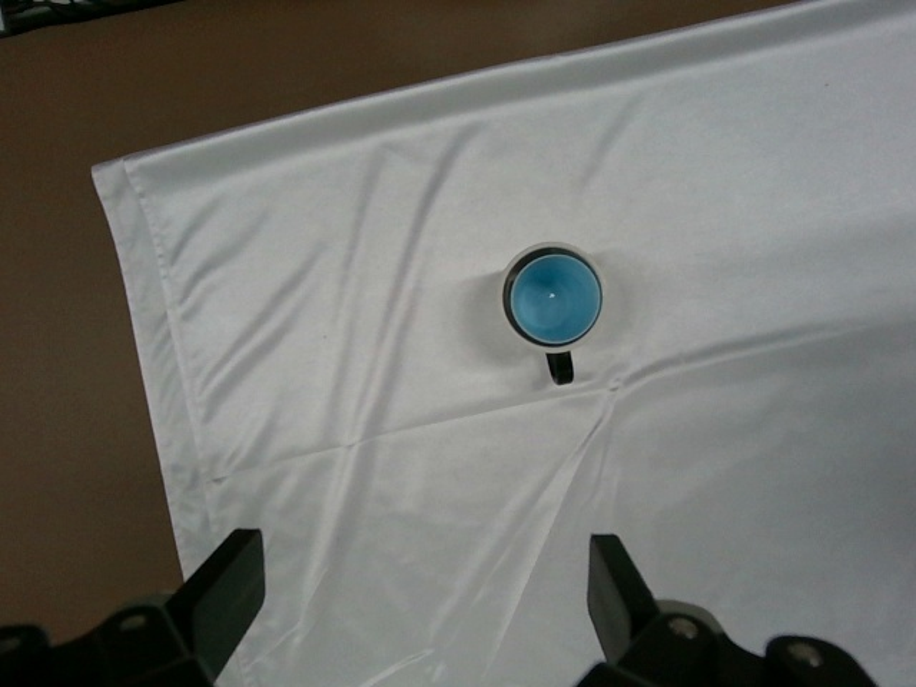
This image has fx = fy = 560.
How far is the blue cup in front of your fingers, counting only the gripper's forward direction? 32.6 cm
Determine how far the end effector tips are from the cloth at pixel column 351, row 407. 42.1 cm
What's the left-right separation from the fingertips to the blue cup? Right by 8.7 cm
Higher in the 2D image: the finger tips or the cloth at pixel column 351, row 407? The cloth at pixel column 351, row 407
